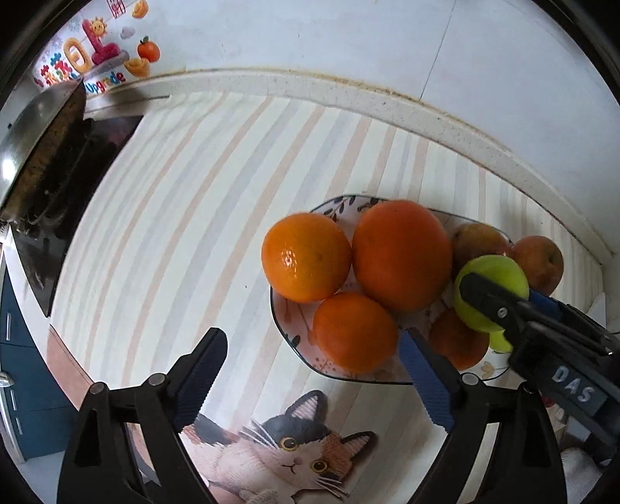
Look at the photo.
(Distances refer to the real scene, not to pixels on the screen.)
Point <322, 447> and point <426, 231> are 20.7 centimetres apart.
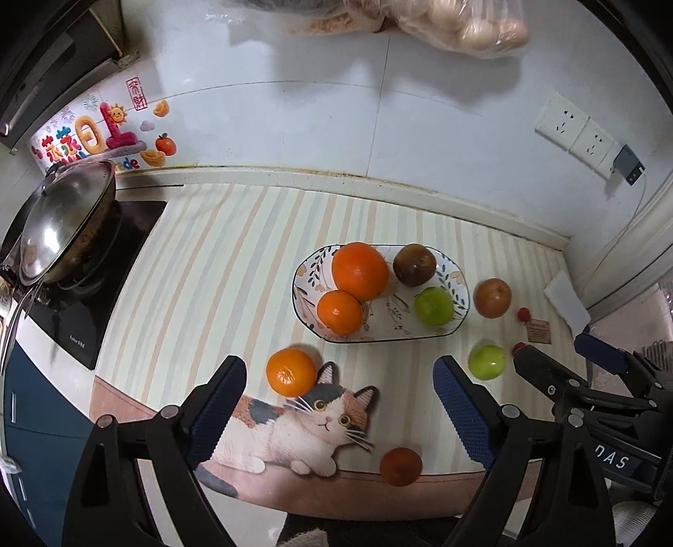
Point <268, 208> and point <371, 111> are 26.4 centimetres apart.
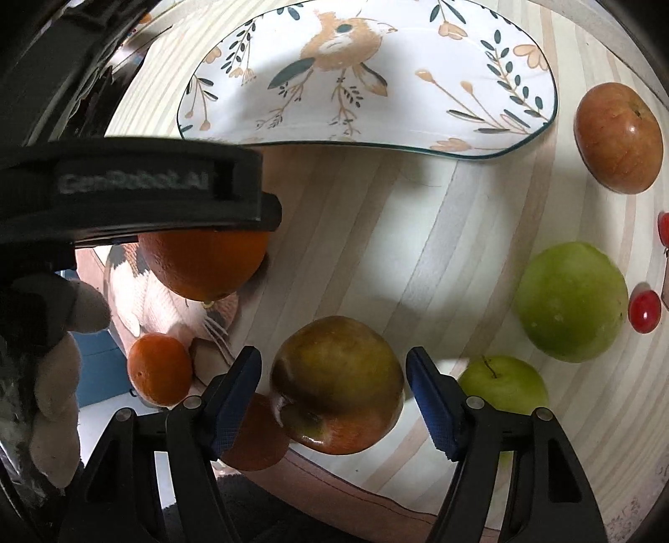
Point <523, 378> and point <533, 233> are 7.8 centimetres apart.
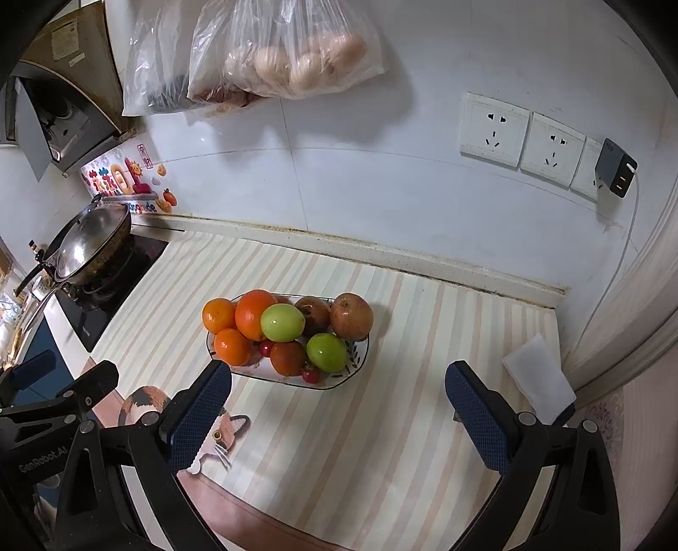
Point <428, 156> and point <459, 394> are 33.2 centimetres apart.
